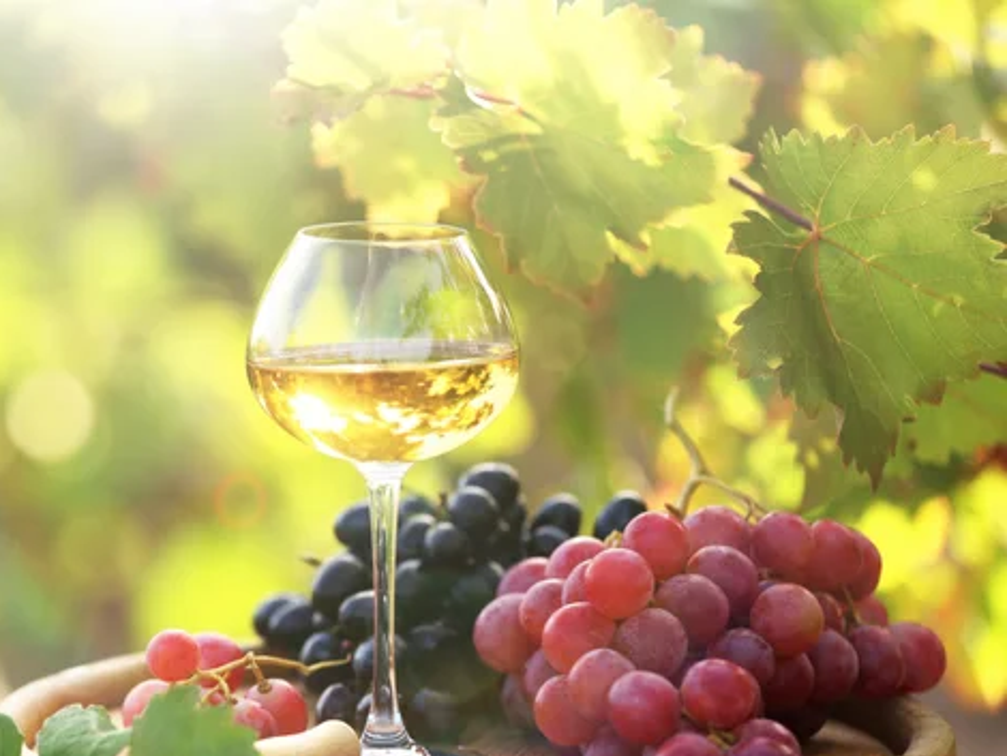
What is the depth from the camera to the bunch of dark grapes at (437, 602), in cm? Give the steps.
Edges: (495, 462), (356, 730)
Real size across the line of sight ≈ 11.6 cm
Size in the image = √((495 − 356)² + (730 − 462)²) = 302 px
Focal length ≈ 3280 px
Distance = focal length × real size ÷ size in the image = 3280 × 11.6 ÷ 302 = 126.0 cm
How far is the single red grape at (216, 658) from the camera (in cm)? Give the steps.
Edges: (194, 637), (245, 671)
Real size across the line of sight ≈ 2.3 cm
Size in the image = √((245 − 194)² + (671 − 637)²) = 61 px
Distance = focal length × real size ÷ size in the image = 3280 × 2.3 ÷ 61 = 123.7 cm
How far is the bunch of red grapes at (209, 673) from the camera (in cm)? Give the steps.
Edges: (122, 700), (309, 718)
Real size across the line of sight ≈ 6.8 cm
Size in the image = √((309 − 122)² + (718 − 700)²) = 188 px
Distance = focal length × real size ÷ size in the image = 3280 × 6.8 ÷ 188 = 118.6 cm
